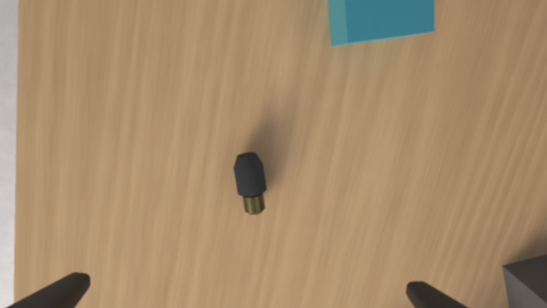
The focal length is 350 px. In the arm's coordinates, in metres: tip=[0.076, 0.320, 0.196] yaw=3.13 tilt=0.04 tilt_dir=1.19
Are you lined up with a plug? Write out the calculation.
Plug: pixel (250, 182)
Going straight down, the gripper lands at: (253, 179)
Offset right in the image ~ -0.002 m
Offset up in the image ~ -0.001 m
Image right, in the arm's axes = (cos(yaw), sin(yaw)) = (cos(3.13), sin(3.13)) = (-1.000, 0.012)
Image up, in the arm's axes = (-sin(yaw), cos(yaw)) = (-0.012, -1.000)
Move = offset right * image right + offset up * image up = -0.002 * (-1.000, 0.012) + (-0.001) * (-0.012, -1.000) = (0.002, 0.001) m
Target = tip + move = (0.076, 0.320) + (0.002, 0.001) = (0.078, 0.321) m
Length of the move = sqrt(0.002**2 + 0.001**2) = 0.002 m
Lined up (within 0.02 m)? 0.002 < 0.02, so yes
